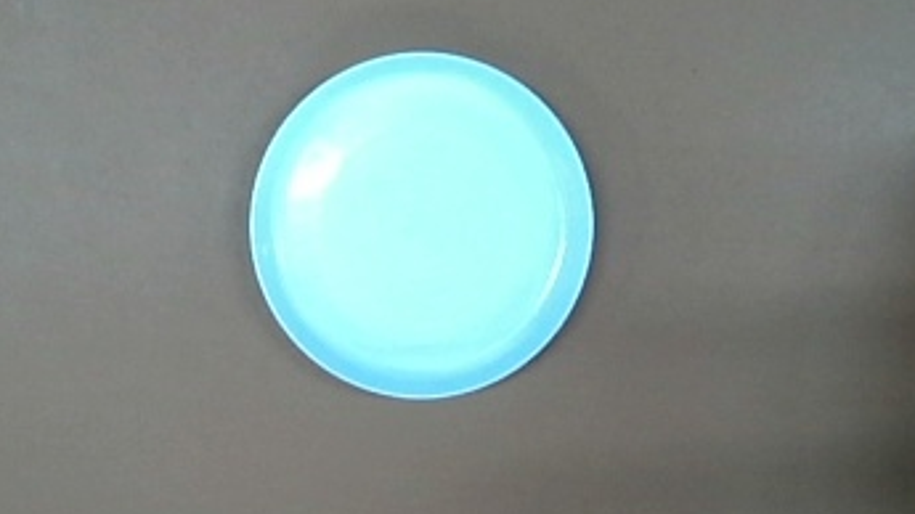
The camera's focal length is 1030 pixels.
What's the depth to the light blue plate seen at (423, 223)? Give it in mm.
~569mm
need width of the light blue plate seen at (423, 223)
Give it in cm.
~18.6cm
